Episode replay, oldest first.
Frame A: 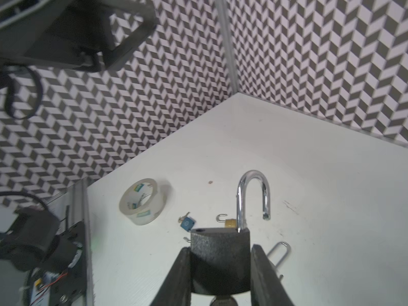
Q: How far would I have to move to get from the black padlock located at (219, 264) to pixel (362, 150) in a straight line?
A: 47.5cm
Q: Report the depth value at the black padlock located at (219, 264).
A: 8.1cm
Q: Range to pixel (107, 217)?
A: 48.2cm
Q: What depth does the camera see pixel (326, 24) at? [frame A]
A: 39.9cm
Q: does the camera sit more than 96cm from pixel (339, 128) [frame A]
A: no
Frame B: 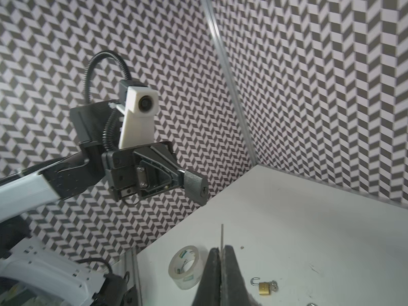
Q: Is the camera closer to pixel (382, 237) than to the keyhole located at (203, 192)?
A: no
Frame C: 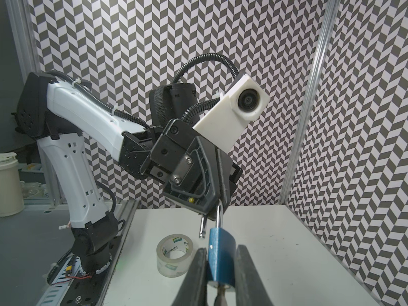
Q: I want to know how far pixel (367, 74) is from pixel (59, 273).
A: 101.8cm
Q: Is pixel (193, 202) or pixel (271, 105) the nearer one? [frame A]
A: pixel (193, 202)
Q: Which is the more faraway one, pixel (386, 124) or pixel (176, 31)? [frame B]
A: pixel (176, 31)
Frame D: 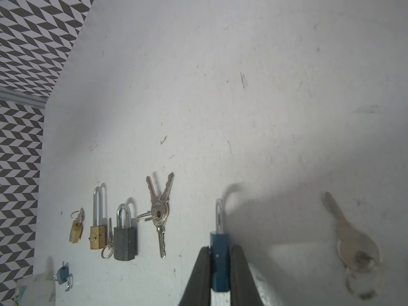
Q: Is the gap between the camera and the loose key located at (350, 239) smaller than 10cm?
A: yes
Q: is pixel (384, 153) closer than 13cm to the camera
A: yes
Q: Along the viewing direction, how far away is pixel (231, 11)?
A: 12.1cm
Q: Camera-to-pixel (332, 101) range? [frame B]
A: 47.7cm
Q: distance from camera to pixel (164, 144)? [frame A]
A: 66.9cm
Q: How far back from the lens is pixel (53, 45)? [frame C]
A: 57.7cm
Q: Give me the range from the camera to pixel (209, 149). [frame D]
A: 12.0cm
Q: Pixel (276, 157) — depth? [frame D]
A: 8.7cm
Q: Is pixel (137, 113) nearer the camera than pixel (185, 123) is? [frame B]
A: yes
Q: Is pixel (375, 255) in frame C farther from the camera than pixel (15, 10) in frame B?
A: no
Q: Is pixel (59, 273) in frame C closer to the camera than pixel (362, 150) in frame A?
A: no
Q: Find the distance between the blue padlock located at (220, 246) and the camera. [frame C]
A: 8.3cm
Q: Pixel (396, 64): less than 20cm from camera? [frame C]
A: no
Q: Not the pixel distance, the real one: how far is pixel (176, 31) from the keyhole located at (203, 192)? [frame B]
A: 75.6cm
